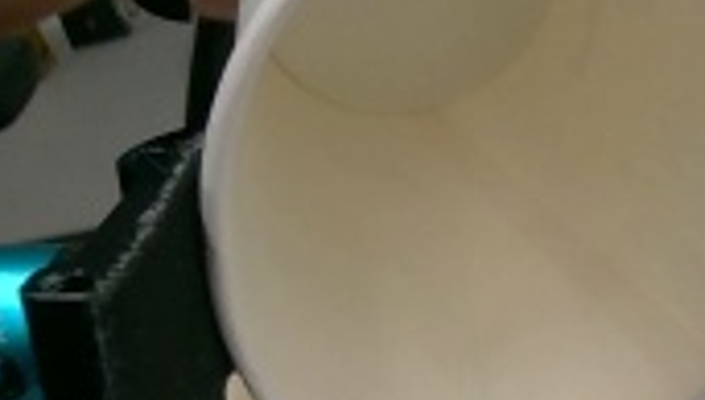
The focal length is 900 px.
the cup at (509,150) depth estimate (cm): 15
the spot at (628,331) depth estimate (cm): 11
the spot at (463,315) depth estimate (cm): 12
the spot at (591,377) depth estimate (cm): 11
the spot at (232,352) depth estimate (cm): 9
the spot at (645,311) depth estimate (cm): 11
